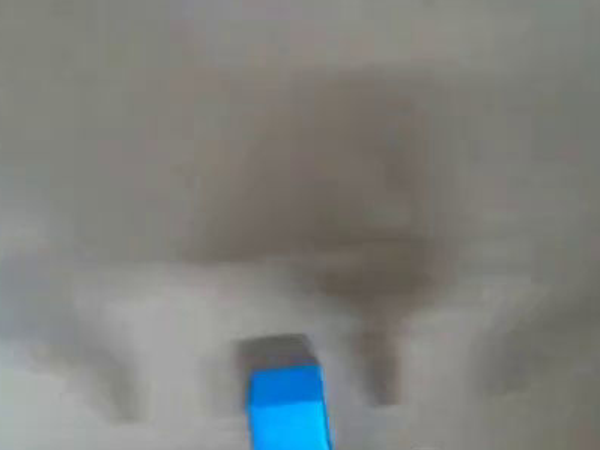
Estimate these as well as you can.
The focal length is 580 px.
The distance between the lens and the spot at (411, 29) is 14.2cm.
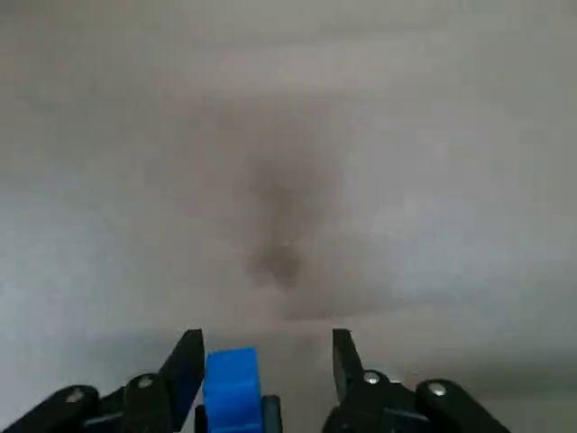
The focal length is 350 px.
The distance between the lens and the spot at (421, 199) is 16.8cm.
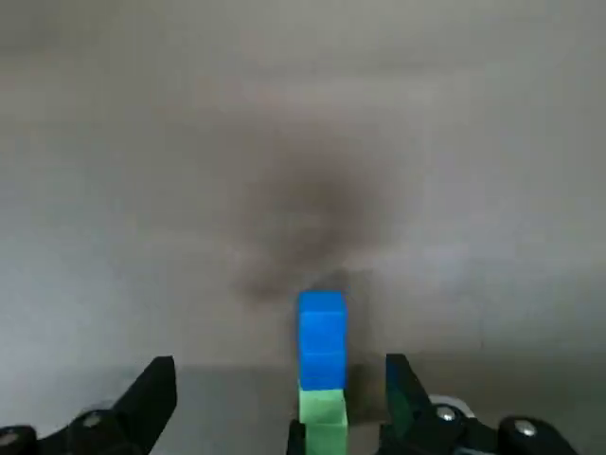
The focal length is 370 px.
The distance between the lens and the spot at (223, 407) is 18.2cm.
